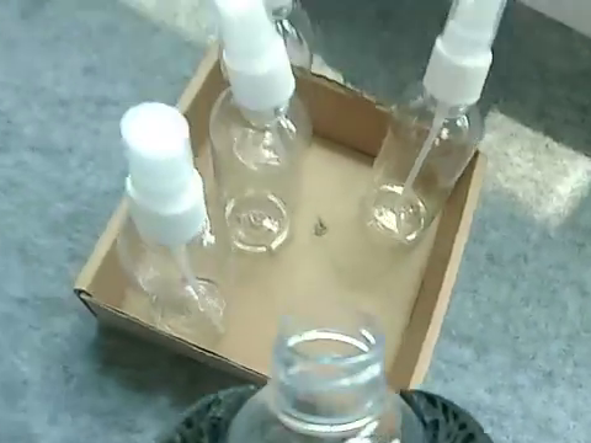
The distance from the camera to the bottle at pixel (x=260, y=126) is 8.3 in.
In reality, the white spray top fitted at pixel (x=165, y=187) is 0.8 in wide.
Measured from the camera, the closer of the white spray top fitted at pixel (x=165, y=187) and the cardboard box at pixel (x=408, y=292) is the white spray top fitted.
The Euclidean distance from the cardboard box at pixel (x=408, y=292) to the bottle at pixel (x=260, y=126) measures 5.0 in.
